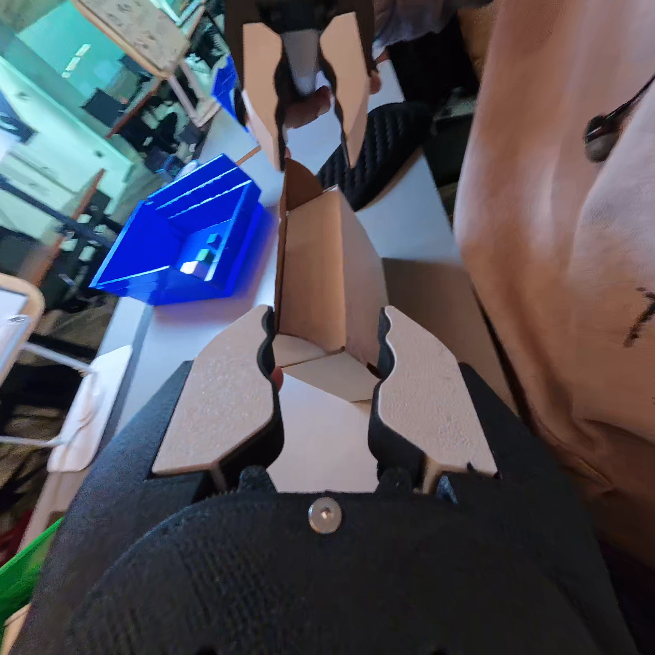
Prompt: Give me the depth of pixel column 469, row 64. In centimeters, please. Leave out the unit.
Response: 80.3

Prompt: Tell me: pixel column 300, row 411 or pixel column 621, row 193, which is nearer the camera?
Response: pixel column 621, row 193

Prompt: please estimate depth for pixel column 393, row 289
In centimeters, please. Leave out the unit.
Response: 28.5

